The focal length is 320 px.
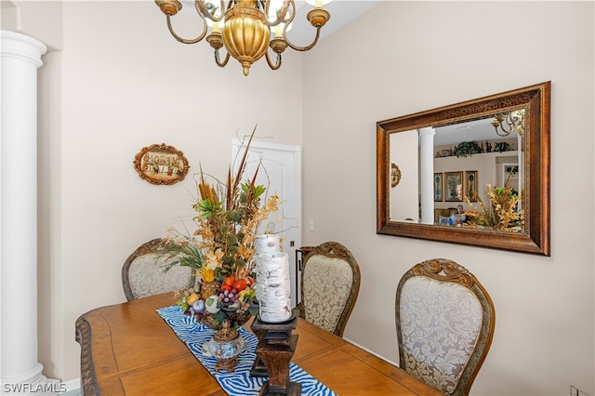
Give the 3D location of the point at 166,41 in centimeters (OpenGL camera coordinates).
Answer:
(-121, 145, -299)

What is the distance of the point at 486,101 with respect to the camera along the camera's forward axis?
84.4 inches

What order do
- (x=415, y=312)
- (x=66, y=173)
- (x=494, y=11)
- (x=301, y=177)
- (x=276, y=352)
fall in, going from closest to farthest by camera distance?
(x=276, y=352)
(x=415, y=312)
(x=494, y=11)
(x=66, y=173)
(x=301, y=177)

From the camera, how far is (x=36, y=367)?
95.3 inches

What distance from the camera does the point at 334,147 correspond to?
11.2 ft

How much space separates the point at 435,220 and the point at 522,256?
61cm

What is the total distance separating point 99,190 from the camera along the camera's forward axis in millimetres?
2652

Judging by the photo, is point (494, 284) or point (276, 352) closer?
point (276, 352)

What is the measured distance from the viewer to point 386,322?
2.82 meters

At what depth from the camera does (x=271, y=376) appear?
1.06 metres

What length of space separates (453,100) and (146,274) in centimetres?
258

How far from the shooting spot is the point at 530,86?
1934 mm

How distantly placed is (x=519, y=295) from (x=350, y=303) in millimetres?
1044

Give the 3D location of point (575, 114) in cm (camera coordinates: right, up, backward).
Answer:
(154, 46, -179)

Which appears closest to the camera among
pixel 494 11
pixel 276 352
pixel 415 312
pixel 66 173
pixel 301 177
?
pixel 276 352

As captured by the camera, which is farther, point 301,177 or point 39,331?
point 301,177

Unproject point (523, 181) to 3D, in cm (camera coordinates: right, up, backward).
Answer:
(139, 10, -199)

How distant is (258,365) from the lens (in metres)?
1.26

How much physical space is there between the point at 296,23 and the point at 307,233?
2234 millimetres

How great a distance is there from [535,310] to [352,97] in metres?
2.25

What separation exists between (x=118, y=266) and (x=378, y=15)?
10.4 ft

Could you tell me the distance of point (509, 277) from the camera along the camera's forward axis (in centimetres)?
205

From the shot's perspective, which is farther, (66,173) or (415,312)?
(66,173)
